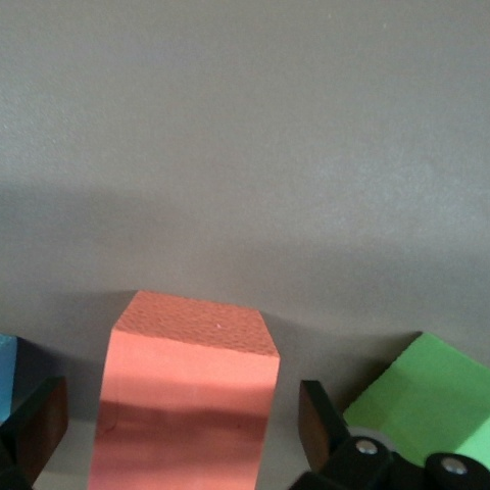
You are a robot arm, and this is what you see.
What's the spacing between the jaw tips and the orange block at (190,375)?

1.4 inches

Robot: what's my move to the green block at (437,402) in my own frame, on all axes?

4.1 inches right / 0.0 inches down / 0.1 inches back

